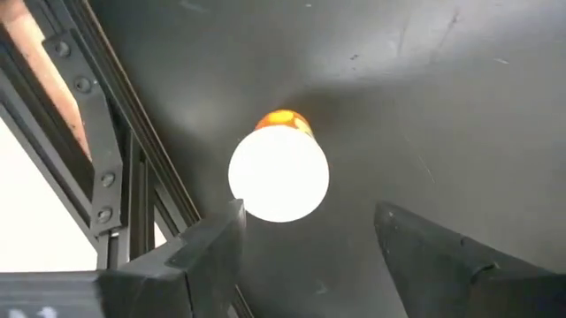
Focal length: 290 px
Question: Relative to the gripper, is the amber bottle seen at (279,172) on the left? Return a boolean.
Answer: True

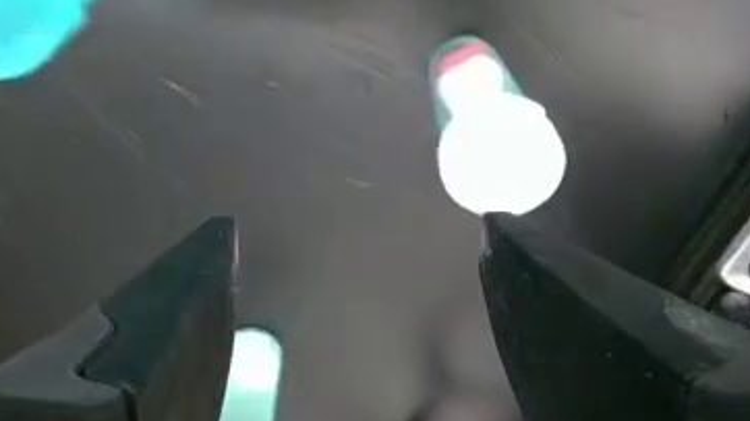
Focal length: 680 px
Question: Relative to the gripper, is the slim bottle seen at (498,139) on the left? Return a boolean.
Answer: False

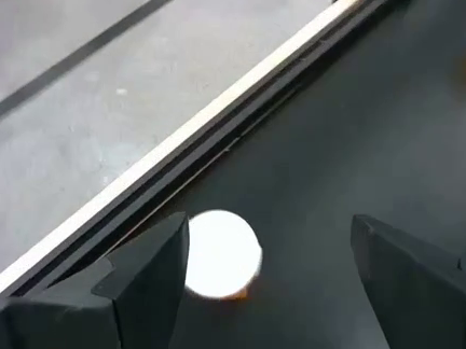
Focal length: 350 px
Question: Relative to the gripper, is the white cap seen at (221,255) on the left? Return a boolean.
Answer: True

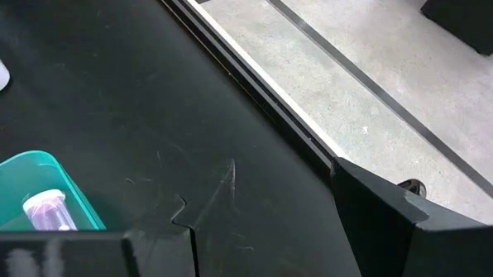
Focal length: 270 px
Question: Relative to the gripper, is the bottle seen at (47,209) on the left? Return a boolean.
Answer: True

